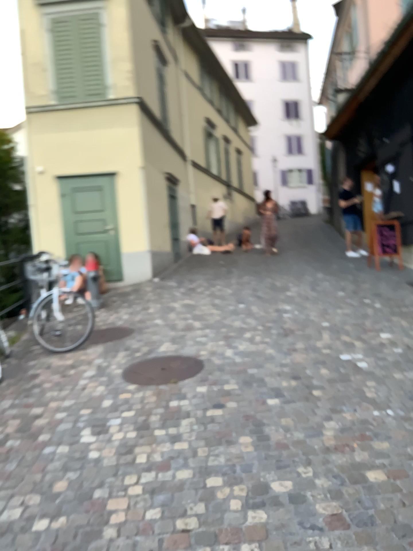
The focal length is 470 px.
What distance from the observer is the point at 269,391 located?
3514mm

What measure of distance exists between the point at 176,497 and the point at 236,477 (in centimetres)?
33

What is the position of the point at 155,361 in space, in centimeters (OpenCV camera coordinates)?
(-48, 87, 439)

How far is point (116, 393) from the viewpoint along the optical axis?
371 centimetres

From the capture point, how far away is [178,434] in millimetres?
2965

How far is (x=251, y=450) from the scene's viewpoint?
2.70m

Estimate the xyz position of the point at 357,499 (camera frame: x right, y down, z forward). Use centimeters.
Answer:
(71, 107, 218)

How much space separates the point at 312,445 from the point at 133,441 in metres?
1.10

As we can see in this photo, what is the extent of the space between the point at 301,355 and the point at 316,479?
1.96 m

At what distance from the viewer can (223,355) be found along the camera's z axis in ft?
14.6

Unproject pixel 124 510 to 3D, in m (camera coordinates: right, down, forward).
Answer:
(-0.39, 1.16, 2.25)

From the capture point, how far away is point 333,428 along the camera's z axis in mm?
2875

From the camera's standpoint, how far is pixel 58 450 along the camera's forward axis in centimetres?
289

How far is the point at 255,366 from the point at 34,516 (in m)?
2.25

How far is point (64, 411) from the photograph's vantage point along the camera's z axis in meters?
3.47

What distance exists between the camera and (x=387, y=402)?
10.4 feet
